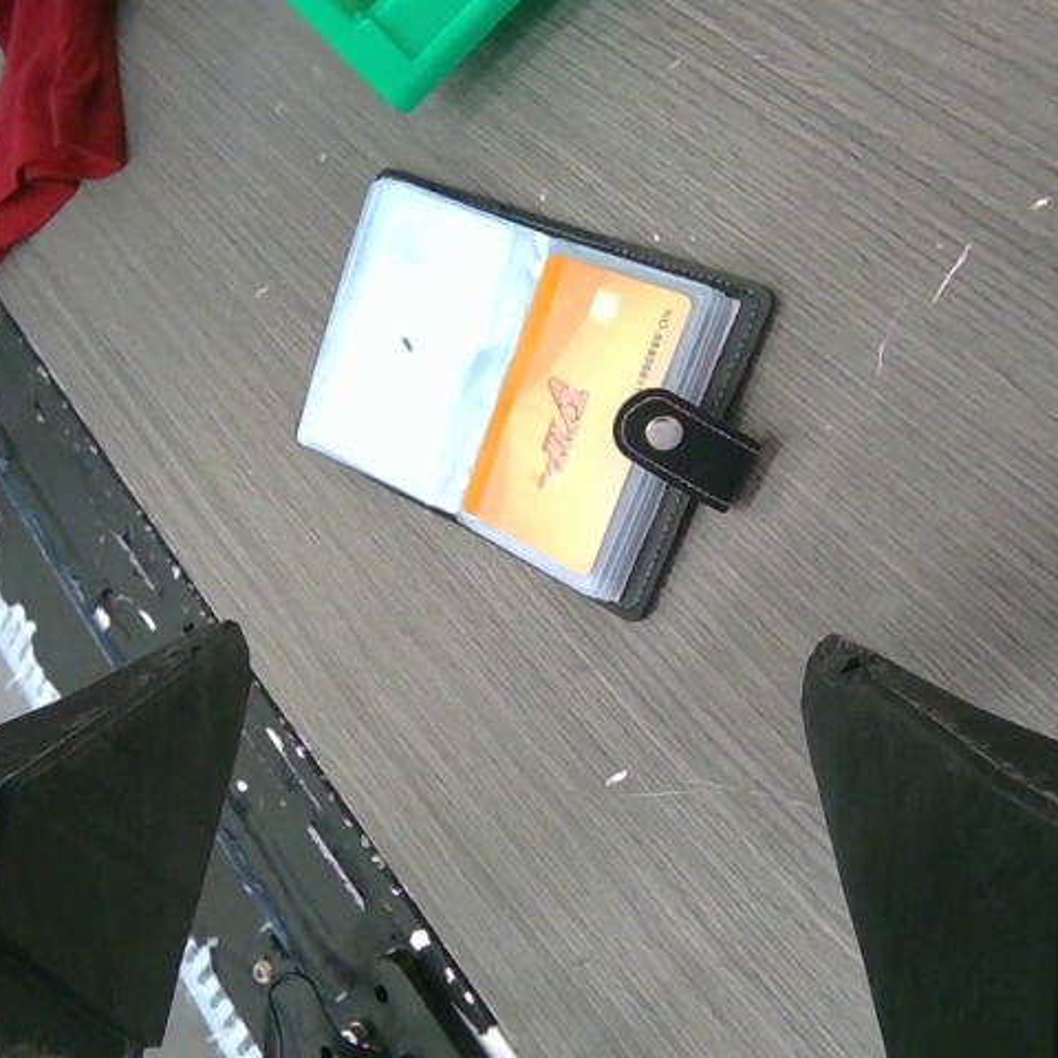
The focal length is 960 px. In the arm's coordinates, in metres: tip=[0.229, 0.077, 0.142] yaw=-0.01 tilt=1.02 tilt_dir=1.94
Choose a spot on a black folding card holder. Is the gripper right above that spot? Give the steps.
Black folding card holder: pixel (677, 439)
Spot straight below the gripper: (776, 621)
Error right in the image ≈ -0.014 m
Error up in the image ≈ 0.047 m
Image right, in the arm's axes = (cos(yaw), sin(yaw)) = (cos(-0.01), sin(-0.01)) = (1.000, -0.010)
Image up, in the arm's axes = (-sin(yaw), cos(yaw)) = (0.010, 1.000)
Move = error right · image right + error up · image up = -0.014 · (1.000, -0.010) + 0.047 · (0.010, 1.000) = (-0.014, 0.047) m
Goal = tip + move = (0.229, 0.077) + (-0.014, 0.047) = (0.215, 0.124) m
Length of the move = √((-0.014)² + 0.047²) = 0.049 m
Lined up (within 0.02 m)? 0.049 ≥ 0.02, so no
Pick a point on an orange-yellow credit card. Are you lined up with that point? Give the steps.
Orange-yellow credit card: pixel (607, 320)
Spot straight below the gripper: (776, 621)
Error right in the image ≈ -0.045 m
Error up in the image ≈ 0.087 m
Image right, in the arm's axes = (cos(yaw), sin(yaw)) = (cos(-0.01), sin(-0.01)) = (1.000, -0.010)
Image up, in the arm's axes = (-sin(yaw), cos(yaw)) = (0.010, 1.000)
Move = error right · image right + error up · image up = -0.045 · (1.000, -0.010) + 0.087 · (0.010, 1.000) = (-0.044, 0.087) m
Goal = tip + move = (0.229, 0.077) + (-0.044, 0.087) = (0.185, 0.164) m
Length of the move = √((-0.044)² + 0.087²) = 0.097 m
Lined up (within 0.02 m)? 0.097 ≥ 0.02, so no
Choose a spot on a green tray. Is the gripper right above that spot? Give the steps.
Green tray: pixel (404, 42)
Spot straight below the gripper: (776, 621)
Error right in the image ≈ -0.104 m
Error up in the image ≈ 0.177 m
Image right, in the arm's axes = (cos(yaw), sin(yaw)) = (cos(-0.01), sin(-0.01)) = (1.000, -0.010)
Image up, in the arm's axes = (-sin(yaw), cos(yaw)) = (0.010, 1.000)
Move = error right · image right + error up · image up = -0.104 · (1.000, -0.010) + 0.177 · (0.010, 1.000) = (-0.102, 0.178) m
Goal = tip + move = (0.229, 0.077) + (-0.102, 0.178) = (0.127, 0.255) m
Length of the move = √((-0.102)² + 0.178²) = 0.205 m
Lined up (within 0.02 m)? 0.205 ≥ 0.02, so no
